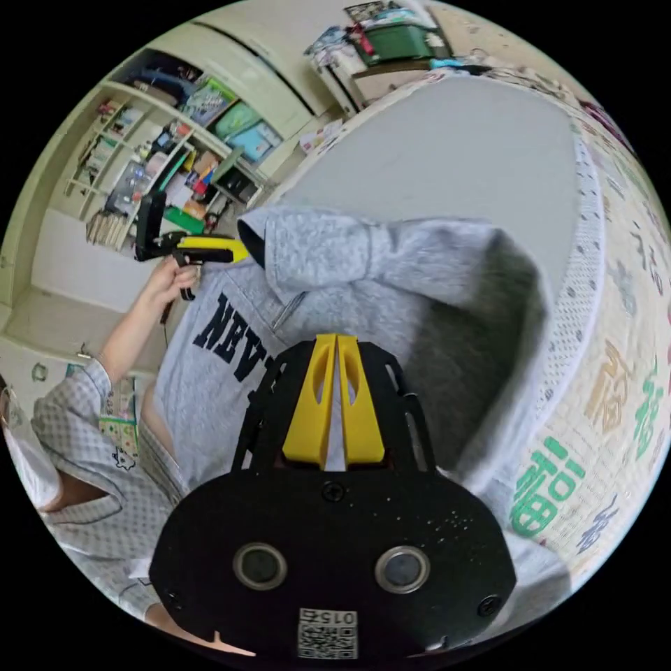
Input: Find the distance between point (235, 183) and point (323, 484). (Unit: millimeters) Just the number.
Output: 2384
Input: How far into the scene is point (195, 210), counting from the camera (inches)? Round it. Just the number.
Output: 64
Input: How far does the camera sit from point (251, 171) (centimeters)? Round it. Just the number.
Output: 150
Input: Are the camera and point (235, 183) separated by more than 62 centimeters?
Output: Yes.
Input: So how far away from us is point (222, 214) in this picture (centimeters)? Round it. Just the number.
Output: 206
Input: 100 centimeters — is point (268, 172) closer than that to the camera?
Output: No.
